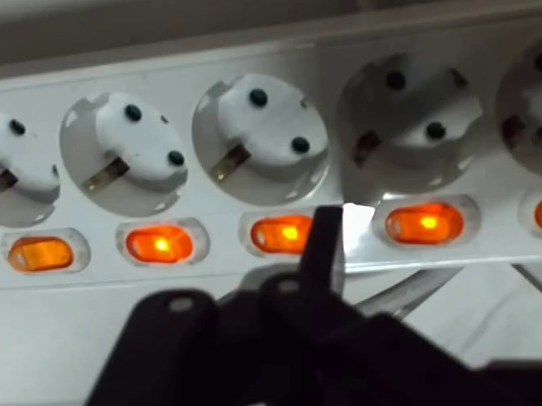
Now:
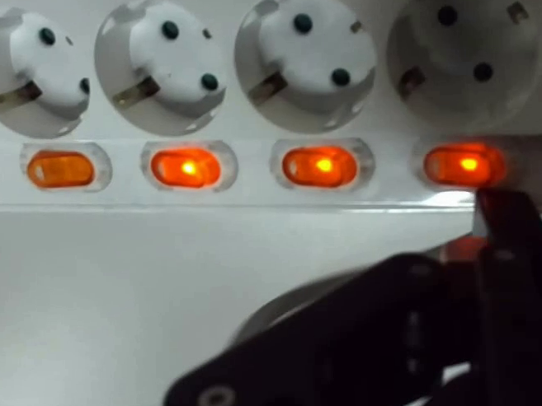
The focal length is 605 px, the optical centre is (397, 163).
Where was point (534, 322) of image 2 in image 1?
on the gripper
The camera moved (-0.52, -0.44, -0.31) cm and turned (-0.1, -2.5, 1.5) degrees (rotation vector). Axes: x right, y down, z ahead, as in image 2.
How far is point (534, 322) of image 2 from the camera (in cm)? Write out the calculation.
Same point in image 1: it moves with the camera, so can't triangulate
Depth by eye ≈ 9.7 cm
